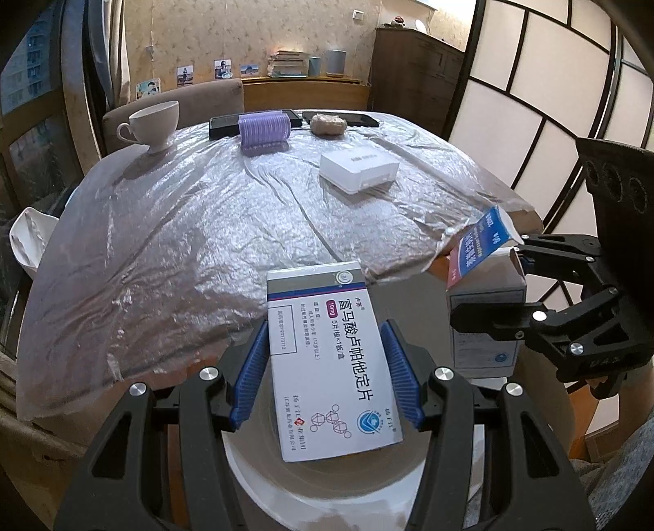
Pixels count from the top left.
**farther from camera: the point at column 445, row 241 than the white cup at column 153, row 121? (Y/N)**
N.

**Assess if the flat white medicine box at column 327, row 364 is at a larger distance from the camera than the white case at column 359, row 170. (Y/N)**
N.

**Can you tell how far the point at column 265, row 446 is from the camera (meters)?**
0.099 m.

**What's the camera's distance to the counter at column 172, row 253 (meters)?**
0.167 m.

**How much farther than the purple roller at column 265, row 133 is the point at column 418, row 151 from the camera (meters)?**
0.066 m.

